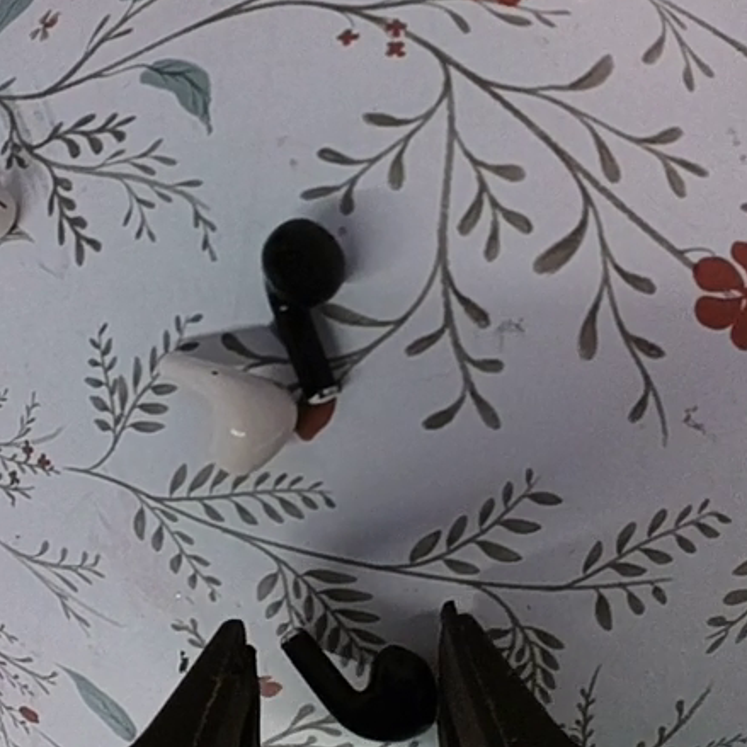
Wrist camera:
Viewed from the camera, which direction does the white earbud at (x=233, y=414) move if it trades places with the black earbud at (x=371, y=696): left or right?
right
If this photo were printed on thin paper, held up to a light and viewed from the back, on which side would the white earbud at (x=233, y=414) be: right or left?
right
